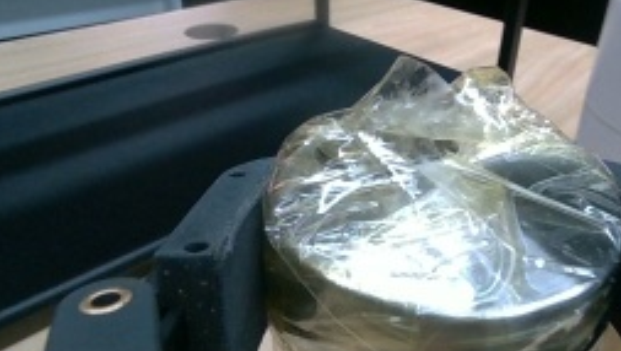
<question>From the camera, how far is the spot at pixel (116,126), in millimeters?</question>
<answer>339 mm</answer>
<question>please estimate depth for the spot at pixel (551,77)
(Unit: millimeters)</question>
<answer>421 mm</answer>
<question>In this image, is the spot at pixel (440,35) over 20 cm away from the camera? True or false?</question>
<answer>True</answer>
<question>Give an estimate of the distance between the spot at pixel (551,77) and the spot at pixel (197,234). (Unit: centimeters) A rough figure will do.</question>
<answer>41 cm</answer>
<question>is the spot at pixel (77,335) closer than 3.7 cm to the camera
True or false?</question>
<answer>False</answer>
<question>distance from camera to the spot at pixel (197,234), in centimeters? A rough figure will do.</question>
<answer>8 cm</answer>
